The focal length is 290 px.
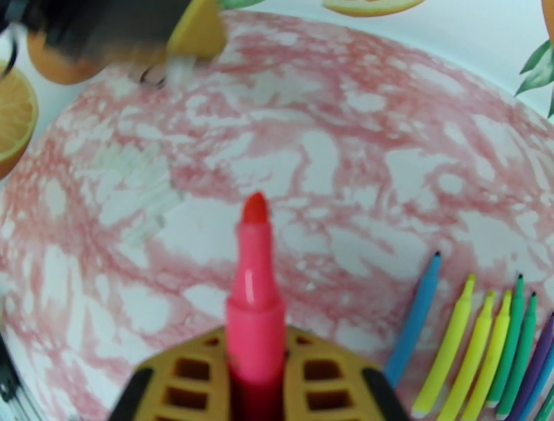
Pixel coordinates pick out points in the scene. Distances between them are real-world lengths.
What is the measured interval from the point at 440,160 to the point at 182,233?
265 mm

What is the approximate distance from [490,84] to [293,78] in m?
0.305

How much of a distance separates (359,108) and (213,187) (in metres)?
0.182

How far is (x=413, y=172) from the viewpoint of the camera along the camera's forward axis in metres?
0.250

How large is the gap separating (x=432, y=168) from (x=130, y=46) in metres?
0.272

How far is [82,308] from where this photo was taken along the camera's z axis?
9.30 inches

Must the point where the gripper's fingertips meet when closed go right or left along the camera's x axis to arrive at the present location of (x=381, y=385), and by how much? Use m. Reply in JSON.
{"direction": "right", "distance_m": 0.025}

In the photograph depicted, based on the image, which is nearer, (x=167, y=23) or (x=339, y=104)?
(x=167, y=23)

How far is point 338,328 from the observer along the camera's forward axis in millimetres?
197

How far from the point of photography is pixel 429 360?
166mm

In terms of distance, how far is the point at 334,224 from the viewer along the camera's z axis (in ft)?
0.787

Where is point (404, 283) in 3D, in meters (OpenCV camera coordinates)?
(0.114, 0.067, 0.203)

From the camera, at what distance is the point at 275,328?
0.202 feet

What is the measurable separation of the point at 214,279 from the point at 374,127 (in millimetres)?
220

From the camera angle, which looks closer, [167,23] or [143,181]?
[167,23]

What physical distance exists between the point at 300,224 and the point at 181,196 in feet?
0.395

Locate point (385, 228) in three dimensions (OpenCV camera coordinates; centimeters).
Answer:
(10.5, 2.4, 22.9)

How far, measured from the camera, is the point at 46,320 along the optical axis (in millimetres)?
234

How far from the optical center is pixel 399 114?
0.288m

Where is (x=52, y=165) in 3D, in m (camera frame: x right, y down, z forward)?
(-0.330, -0.055, 0.360)

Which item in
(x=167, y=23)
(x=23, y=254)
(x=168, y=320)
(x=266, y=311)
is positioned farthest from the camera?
(x=23, y=254)

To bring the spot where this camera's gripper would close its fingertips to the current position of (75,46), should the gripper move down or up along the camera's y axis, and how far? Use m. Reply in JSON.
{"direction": "up", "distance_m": 0.111}

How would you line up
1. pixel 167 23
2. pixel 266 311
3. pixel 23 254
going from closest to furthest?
pixel 266 311 < pixel 167 23 < pixel 23 254

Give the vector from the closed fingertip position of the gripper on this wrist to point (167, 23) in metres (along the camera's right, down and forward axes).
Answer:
(-0.041, -0.120, 0.006)

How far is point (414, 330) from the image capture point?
172mm

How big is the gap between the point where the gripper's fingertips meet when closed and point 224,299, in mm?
141

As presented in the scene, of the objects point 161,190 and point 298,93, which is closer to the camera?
point 161,190
